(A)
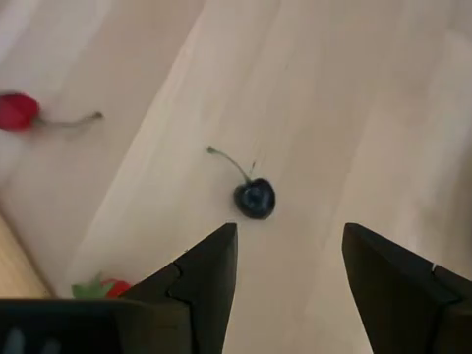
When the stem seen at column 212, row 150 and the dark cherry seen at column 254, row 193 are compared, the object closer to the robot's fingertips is the dark cherry.
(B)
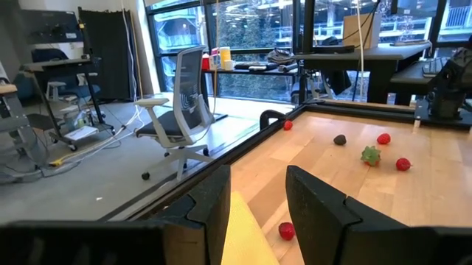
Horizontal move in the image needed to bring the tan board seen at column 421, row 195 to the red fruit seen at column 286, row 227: left.
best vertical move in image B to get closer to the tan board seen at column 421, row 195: down
